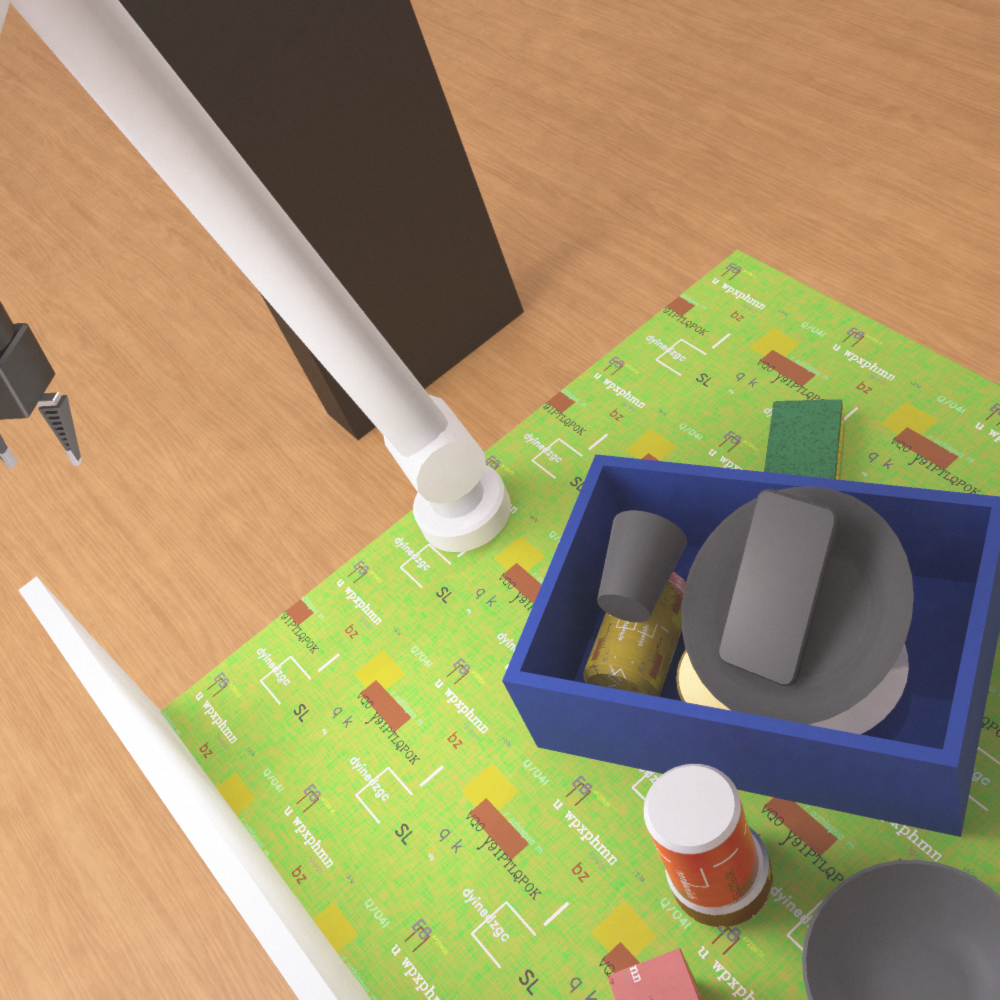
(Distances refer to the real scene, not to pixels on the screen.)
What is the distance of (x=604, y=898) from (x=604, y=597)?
25.8 centimetres

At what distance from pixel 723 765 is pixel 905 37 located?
2.126m

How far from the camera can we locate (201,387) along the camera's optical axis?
2.699 metres

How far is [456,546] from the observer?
1.412 m

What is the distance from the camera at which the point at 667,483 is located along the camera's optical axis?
1.268m

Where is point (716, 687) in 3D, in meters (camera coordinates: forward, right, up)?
(1.144, 0.186, -0.161)

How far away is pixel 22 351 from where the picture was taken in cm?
107.9

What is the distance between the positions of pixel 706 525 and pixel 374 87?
112.8cm

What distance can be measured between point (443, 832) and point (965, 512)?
1.786ft

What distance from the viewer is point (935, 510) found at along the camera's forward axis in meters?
1.158

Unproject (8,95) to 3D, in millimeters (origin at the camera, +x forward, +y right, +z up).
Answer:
(3775, -1395, 1148)

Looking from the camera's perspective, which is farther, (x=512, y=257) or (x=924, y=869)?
(x=512, y=257)

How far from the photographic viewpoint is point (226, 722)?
1369mm

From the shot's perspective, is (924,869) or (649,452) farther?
(649,452)

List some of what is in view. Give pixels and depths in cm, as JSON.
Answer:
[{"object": "cup", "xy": [638, 564], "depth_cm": 118.2}, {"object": "sponge", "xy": [805, 438], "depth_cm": 135.5}]

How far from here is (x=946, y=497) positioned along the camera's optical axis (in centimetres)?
114.8

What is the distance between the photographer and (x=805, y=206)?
8.294 feet

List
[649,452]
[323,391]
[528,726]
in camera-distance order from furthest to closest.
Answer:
[323,391]
[649,452]
[528,726]
